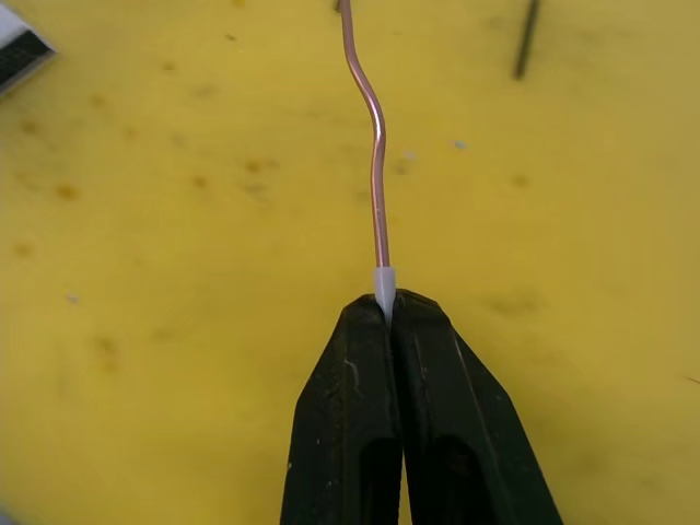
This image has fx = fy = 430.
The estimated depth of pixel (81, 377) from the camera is 14cm.
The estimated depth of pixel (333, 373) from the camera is 7cm.
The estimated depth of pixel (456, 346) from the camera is 8cm.
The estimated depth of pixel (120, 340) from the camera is 14cm.
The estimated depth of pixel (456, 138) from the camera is 18cm.
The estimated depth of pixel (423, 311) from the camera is 8cm.
